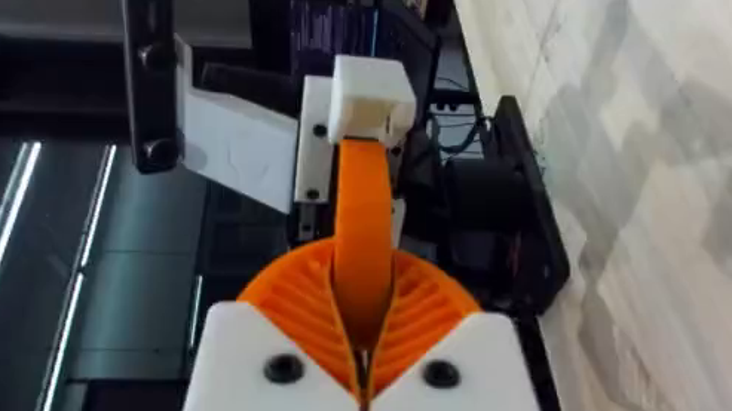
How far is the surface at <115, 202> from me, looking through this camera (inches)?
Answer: I'd say 138.7 in.
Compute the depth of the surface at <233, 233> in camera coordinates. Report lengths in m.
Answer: Close to 3.603 m.
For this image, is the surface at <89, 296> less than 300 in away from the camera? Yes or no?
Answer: Yes
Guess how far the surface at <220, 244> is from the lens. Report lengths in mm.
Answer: 3544 mm, roughly.
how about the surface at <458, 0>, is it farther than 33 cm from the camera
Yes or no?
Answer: Yes
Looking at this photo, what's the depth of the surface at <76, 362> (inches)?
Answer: It's 116.1 in away.
